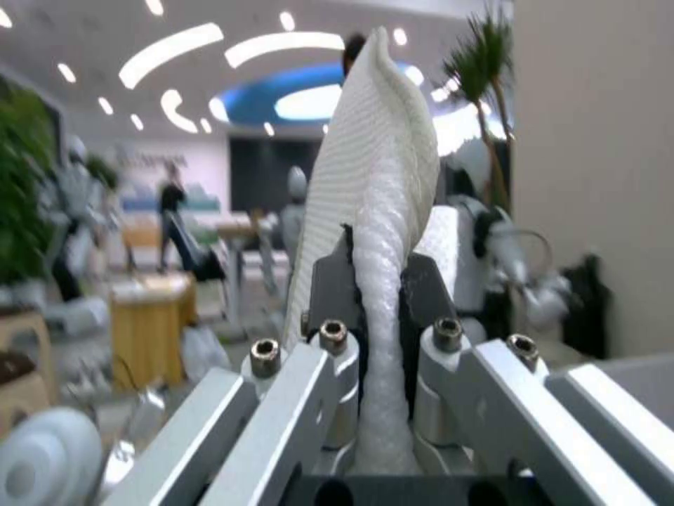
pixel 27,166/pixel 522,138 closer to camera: Pixel 522,138.
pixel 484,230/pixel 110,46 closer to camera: Pixel 484,230.
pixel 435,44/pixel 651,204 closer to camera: Pixel 651,204.
